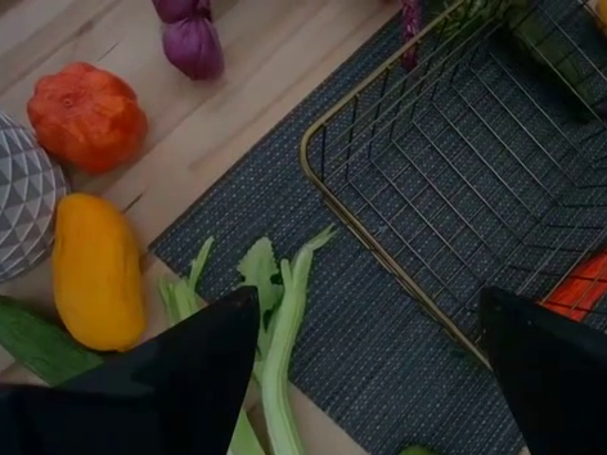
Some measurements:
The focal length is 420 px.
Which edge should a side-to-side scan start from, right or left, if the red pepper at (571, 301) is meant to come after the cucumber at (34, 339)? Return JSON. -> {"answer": "left"}
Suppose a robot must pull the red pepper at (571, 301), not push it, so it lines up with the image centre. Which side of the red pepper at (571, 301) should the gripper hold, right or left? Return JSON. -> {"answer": "left"}
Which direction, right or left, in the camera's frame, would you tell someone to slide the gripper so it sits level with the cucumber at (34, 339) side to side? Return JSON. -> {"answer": "left"}
